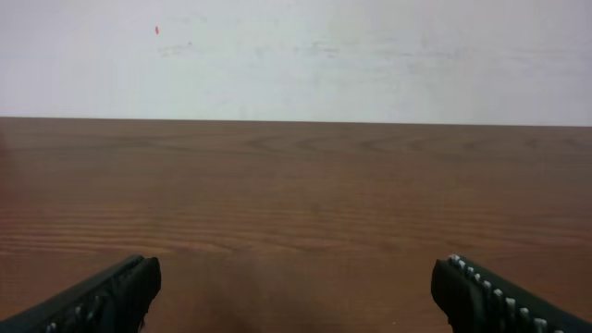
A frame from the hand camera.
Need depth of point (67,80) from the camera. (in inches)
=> 22.0 in
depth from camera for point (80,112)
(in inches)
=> 23.2 in
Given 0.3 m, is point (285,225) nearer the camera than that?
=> no
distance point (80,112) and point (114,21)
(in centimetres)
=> 19.6 cm
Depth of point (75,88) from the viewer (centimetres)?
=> 56.7 cm
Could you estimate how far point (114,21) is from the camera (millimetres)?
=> 516 mm
